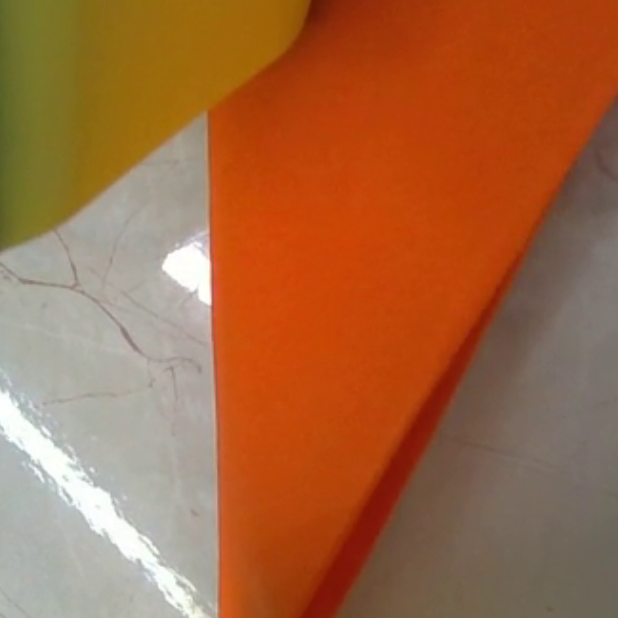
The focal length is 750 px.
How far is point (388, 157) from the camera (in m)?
0.069
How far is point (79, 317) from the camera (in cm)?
9.7
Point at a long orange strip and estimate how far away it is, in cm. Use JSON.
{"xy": [390, 164], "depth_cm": 6.9}
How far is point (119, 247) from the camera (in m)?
0.091
